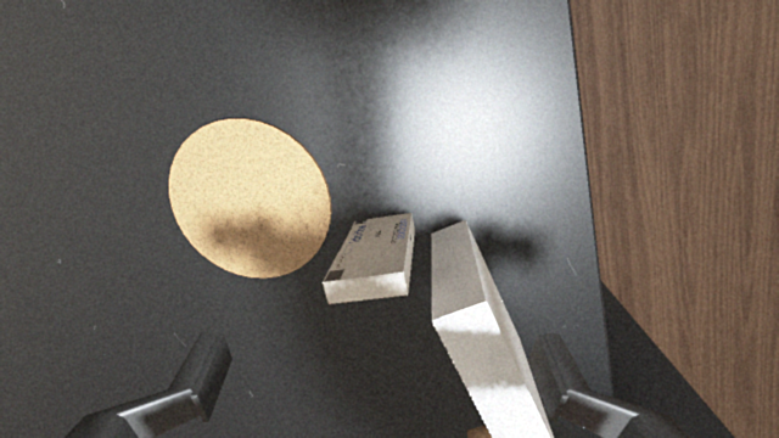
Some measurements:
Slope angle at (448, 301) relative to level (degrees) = 90
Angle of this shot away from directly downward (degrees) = 21
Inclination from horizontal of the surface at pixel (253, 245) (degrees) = 0
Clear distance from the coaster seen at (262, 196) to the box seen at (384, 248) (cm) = 1.5
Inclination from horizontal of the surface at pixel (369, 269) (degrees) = 90
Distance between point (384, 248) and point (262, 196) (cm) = 9.3
